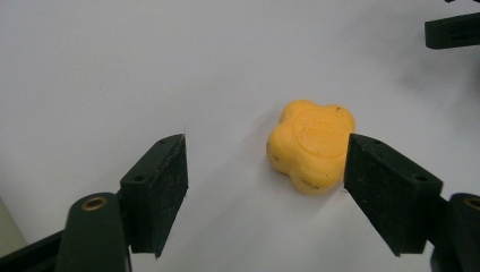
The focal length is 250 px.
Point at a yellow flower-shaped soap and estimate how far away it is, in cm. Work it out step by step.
Pixel: (307, 144)
Edge pixels: (297, 188), (318, 105)
Apparent size = √((318 - 297)² + (188 - 105)²) = 86 px
Real size ≈ 5.7 cm
Distance = focal length · real size / apparent size = 250 · 5.7 / 86 = 16.6 cm
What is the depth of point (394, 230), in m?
0.073
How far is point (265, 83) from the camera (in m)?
0.223
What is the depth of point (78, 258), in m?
0.050
